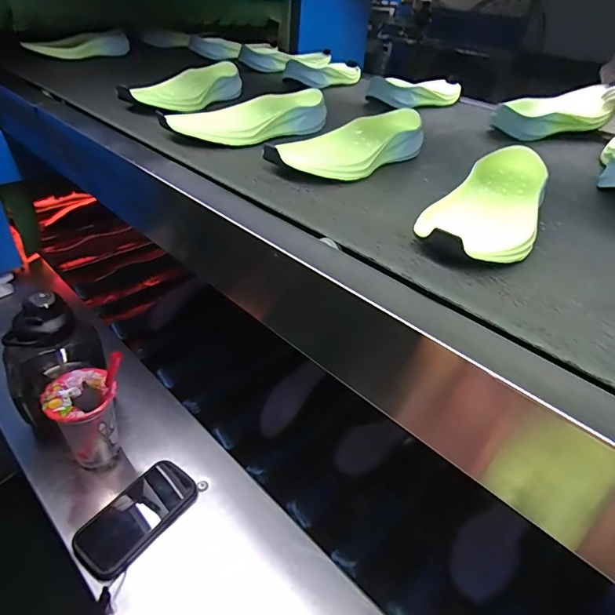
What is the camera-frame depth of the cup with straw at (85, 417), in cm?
62.2
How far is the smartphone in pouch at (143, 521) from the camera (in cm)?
60.6
